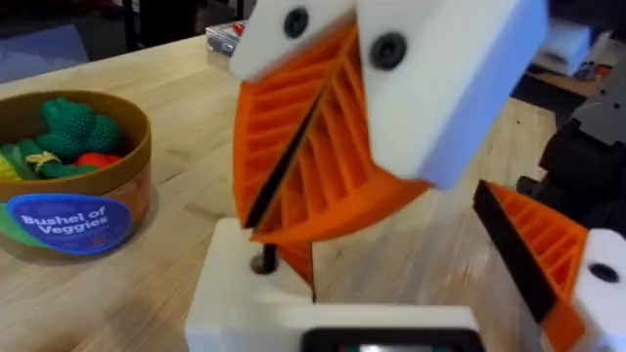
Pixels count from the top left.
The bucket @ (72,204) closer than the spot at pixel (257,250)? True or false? false
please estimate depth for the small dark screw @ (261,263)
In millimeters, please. Its depth is about 108mm.
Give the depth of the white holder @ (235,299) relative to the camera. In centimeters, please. 9.3cm or so.
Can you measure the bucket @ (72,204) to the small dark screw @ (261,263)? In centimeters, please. Roughly 21.9cm in a straight line.
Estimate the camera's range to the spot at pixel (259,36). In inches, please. The camera is 5.6in from the spot at pixel (259,36).
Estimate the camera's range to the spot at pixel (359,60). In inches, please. Close to 4.6in.
